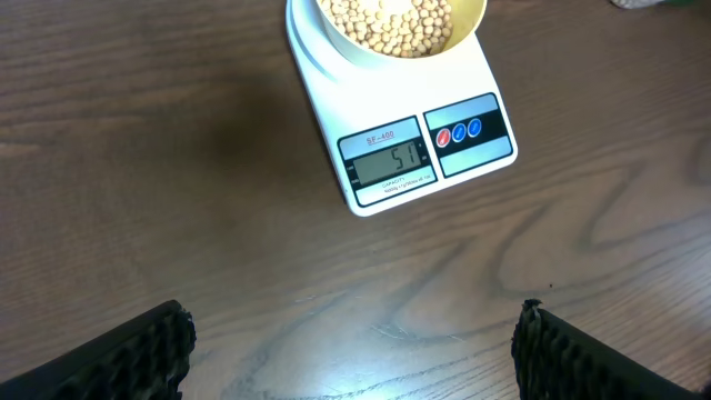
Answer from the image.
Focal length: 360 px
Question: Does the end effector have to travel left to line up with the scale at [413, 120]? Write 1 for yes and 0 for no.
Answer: 0

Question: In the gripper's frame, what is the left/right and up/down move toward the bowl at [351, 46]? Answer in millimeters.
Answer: left: 4 millimeters, up: 60 millimeters

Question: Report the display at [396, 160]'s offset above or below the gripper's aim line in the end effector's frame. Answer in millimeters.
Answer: down: 23 millimeters

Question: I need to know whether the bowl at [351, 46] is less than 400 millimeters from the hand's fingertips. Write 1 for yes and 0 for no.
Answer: 1

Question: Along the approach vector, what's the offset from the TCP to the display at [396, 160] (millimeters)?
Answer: about 193 millimeters

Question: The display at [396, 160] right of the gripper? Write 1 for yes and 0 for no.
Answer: 1

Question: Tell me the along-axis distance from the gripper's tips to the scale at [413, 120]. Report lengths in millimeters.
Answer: about 211 millimeters

